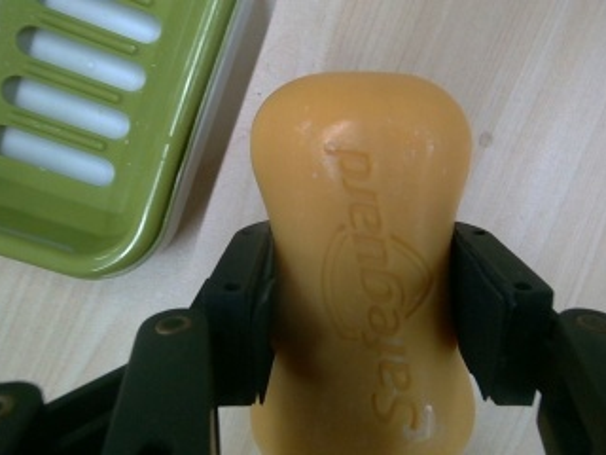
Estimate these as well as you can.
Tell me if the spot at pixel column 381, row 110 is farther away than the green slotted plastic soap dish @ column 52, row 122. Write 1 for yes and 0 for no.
0
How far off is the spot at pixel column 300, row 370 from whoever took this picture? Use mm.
87 millimetres
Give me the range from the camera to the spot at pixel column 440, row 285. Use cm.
9 centimetres
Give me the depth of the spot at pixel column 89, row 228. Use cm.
14 centimetres
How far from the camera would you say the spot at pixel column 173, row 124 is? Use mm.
124 millimetres
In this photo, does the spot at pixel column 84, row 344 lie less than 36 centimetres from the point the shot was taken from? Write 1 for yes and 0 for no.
1
